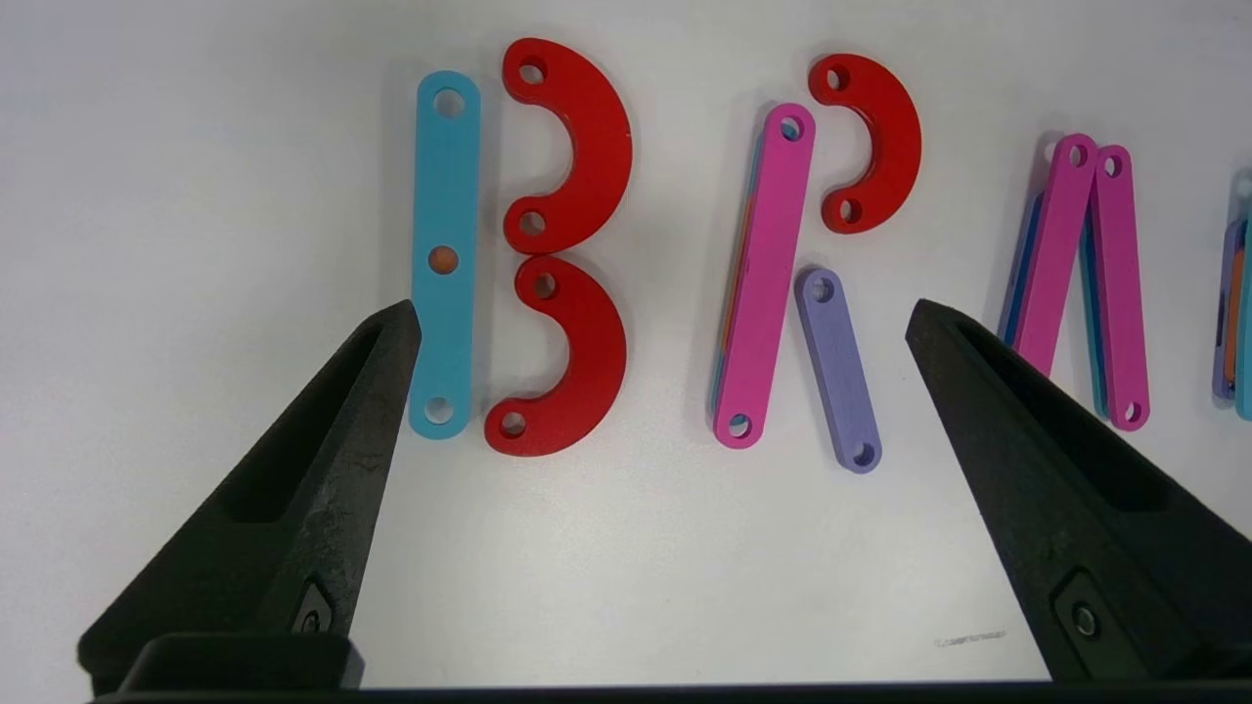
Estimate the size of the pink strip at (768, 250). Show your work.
Real size ≈ 13.1 cm
Edge pixels: (736, 447), (792, 104)
Size in pixels = sqrt((792 - 736)^2 + (447 - 104)^2) = 348 px
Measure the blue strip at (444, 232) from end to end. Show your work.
Real size ≈ 12.0 cm
Edge pixels: (438, 438), (449, 72)
Size in pixels = sqrt((449 - 438)^2 + (438 - 72)^2) = 366 px
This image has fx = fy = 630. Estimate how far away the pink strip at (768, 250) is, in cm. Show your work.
Distance from the camera = focal length * real size / size in pixels = 630 * 13.1 / 348 = 23.7 cm
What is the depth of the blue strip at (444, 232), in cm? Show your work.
Distance from the camera = focal length * real size / size in pixels = 630 * 12.0 / 366 = 20.7 cm
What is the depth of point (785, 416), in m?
0.257
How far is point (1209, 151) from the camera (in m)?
0.298
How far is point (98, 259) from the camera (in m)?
0.194
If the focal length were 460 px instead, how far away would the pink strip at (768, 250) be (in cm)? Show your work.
Distance from the camera = focal length * real size / size in pixels = 460 * 13.1 / 348 = 17.3 cm
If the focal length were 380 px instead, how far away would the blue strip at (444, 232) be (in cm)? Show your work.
Distance from the camera = focal length * real size / size in pixels = 380 * 12.0 / 366 = 12.5 cm
